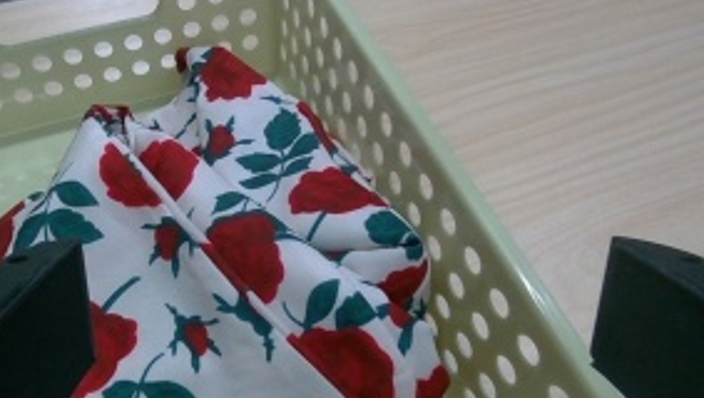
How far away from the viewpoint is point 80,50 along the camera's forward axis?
0.254 meters

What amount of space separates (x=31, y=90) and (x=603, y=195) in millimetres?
288

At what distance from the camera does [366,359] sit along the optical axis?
0.150 metres

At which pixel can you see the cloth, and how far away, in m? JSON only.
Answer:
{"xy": [242, 279], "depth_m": 0.164}

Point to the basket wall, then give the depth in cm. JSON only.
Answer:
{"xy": [416, 152], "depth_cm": 18.3}

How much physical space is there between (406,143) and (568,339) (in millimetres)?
80

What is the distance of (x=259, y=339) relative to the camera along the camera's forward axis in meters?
0.147

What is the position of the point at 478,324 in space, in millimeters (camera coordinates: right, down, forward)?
(39, 40, 174)

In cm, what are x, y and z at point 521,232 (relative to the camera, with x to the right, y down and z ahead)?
(7.8, 1.6, 26.0)

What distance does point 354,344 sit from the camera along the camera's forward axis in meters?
0.151

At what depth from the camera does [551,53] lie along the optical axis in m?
0.341

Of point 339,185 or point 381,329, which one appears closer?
point 381,329

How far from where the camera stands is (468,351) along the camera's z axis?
0.602 ft

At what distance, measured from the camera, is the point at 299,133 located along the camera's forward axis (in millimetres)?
218

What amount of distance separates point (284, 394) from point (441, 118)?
196 mm

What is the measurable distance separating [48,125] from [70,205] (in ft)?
0.439

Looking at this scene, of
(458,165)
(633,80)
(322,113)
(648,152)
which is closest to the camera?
(458,165)

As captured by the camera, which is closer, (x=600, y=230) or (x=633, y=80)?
(x=600, y=230)

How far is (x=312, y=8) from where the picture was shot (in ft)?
0.789
